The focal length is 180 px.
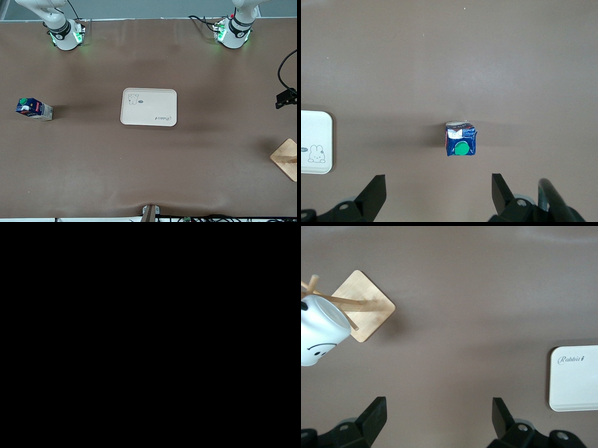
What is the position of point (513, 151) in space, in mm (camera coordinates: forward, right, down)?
(620, 217, 138)

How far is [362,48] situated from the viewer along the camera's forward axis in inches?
23.15

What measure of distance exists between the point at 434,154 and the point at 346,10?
55.7cm

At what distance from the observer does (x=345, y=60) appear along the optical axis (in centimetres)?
59.2

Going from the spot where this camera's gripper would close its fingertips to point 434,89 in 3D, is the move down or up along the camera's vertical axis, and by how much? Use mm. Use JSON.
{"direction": "up", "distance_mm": 133}

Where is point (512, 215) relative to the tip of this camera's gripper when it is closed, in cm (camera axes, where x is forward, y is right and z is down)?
(-7.1, 4.3, -0.5)

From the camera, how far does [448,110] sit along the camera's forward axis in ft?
1.990

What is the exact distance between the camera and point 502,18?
57.5 cm

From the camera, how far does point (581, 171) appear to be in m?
0.626

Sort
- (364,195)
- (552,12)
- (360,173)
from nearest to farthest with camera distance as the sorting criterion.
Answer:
(364,195), (552,12), (360,173)

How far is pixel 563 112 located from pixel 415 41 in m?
0.551

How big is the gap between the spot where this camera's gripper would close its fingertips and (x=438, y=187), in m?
0.517

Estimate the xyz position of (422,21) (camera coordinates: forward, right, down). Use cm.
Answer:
(57.8, -9.3, -29.2)

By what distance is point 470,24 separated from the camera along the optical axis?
1.895ft

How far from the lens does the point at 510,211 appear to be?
0.097 m

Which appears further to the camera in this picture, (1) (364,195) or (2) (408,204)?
(2) (408,204)

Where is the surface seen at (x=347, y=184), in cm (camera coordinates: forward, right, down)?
(63.5, -36.8, 26.0)

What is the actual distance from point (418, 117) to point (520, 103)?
1.139ft

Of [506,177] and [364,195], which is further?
[506,177]

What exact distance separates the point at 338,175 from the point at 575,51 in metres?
0.914

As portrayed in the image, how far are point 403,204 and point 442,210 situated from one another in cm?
14.0

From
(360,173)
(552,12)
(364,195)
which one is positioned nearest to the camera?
(364,195)

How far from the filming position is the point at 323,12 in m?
0.577

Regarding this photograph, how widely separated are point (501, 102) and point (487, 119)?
7.3 cm

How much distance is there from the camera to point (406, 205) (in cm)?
64.3

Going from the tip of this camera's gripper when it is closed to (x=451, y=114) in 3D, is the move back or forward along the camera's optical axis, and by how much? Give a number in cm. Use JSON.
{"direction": "forward", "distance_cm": 44.4}

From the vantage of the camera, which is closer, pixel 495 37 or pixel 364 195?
pixel 364 195
